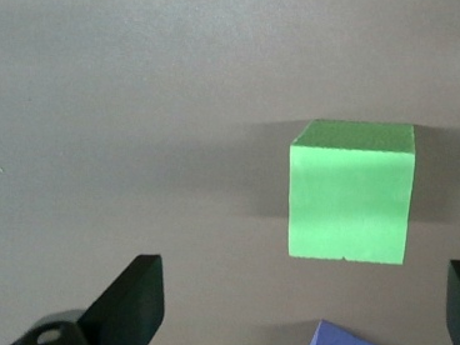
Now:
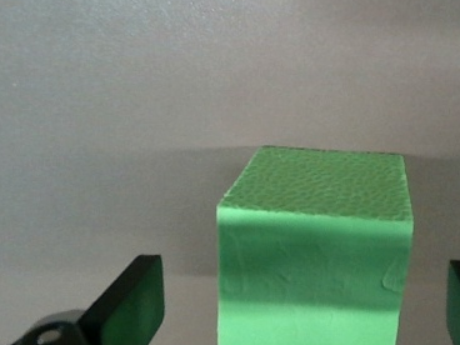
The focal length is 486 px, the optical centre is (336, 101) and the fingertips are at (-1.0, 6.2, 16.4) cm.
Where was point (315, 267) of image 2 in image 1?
[352, 186]
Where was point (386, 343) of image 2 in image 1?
[400, 239]
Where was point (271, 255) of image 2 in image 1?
[324, 178]
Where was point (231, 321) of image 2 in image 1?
[297, 225]
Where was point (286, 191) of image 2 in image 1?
[333, 140]
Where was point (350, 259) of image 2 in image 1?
[375, 180]
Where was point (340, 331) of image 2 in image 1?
[369, 231]
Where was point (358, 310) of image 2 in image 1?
[380, 216]
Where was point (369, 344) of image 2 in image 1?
[388, 240]
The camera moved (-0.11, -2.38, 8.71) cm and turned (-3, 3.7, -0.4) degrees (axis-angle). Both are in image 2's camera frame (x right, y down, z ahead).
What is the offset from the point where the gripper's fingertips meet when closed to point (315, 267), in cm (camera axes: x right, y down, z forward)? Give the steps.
Same point in image 1: (352, 186)
Lens distortion: small
Without the rotation = (352, 186) rotated by (3, -3.7, 0.4) degrees = (320, 160)
Shift in y = 160 - 267 = -107 px
Pixels from centre = 160 - 101 = 59 px
Depth = (focal length * move down - pixels from centre * move ahead) / shift = (486 * (-2.38) - 59 * 8.71) / (-107) = (-1156.68 - 513.89) / (-107) = -1670.57 / (-107) = 15.6 cm
Right of the camera = (x - centre x) * depth / focal length = (315 - 336) * 15.6 / 486 = -0.7 cm
Down from the camera = (y - centre y) * depth / focal length = (267 - 101) * 15.6 / 486 = 5.3 cm
Offset = (right, down, depth) - fingertips = (-0.7, 5.3, 15.6) - (-1.0, 6.2, 16.4) = (0.3, -0.9, -0.8) cm
Is that point where the fingertips would close? yes
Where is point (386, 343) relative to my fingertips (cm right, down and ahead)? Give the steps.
Same point in image 1: (400, 239)
Lens distortion: small
Without the rotation = (400, 239) rotated by (3, -3.7, 0.4) degrees = (367, 211)
Shift in y = 211 - 343 = -132 px
Pixels from centre = 211 - 101 = 110 px
Depth = (focal length * move down - pixels from centre * move ahead) / shift = (486 * (-2.38) - 110 * 8.71) / (-132) = (-1156.68 - 958.1) / (-132) = -2114.78 / (-132) = 16.0 cm
Right of the camera = (x - centre x) * depth / focal length = (386 - 336) * 16.0 / 486 = 1.6 cm
Down from the camera = (y - centre y) * depth / focal length = (343 - 101) * 16.0 / 486 = 8.0 cm
Offset = (right, down, depth) - fingertips = (1.6, 8.0, 16.0) - (-1.0, 6.2, 16.4) = (2.6, 1.8, -0.4) cm
Is that point where the fingertips would close? no
